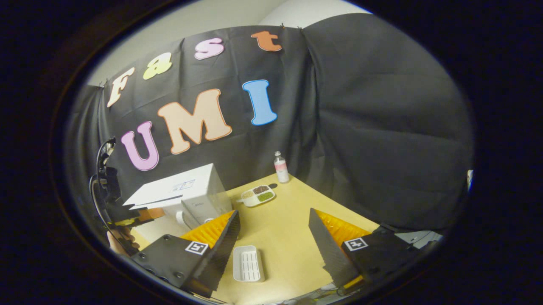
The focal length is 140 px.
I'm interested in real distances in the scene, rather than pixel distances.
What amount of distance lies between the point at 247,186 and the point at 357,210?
844mm

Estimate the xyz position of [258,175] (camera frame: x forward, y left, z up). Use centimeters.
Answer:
(83.6, 7.8, -13.6)

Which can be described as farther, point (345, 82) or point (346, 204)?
point (346, 204)

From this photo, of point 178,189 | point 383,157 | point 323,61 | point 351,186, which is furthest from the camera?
point 351,186

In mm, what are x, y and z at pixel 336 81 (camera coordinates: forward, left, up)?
(647, -399, 523)

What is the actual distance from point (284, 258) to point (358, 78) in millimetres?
958

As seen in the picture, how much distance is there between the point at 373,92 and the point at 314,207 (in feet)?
2.285

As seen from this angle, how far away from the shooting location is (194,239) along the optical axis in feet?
0.245

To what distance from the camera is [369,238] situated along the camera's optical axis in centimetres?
6.0

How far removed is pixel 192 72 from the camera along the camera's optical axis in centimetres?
55.0

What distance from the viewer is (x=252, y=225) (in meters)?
0.452

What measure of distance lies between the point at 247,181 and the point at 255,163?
5.53 inches

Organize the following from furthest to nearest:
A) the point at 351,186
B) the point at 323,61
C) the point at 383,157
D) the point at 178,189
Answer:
1. the point at 351,186
2. the point at 323,61
3. the point at 383,157
4. the point at 178,189

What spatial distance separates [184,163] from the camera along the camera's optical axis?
654 mm

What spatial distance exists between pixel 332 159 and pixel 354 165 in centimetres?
18.2

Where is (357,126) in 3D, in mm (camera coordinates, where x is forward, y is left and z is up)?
(644, -487, 194)

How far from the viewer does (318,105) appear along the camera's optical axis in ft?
2.737

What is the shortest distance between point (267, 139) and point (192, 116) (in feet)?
1.522

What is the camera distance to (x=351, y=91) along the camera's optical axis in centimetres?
59.1

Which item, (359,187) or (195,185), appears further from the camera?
(359,187)

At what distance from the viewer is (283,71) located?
728 mm

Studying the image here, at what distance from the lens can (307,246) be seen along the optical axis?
307 mm

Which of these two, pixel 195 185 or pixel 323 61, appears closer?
pixel 195 185
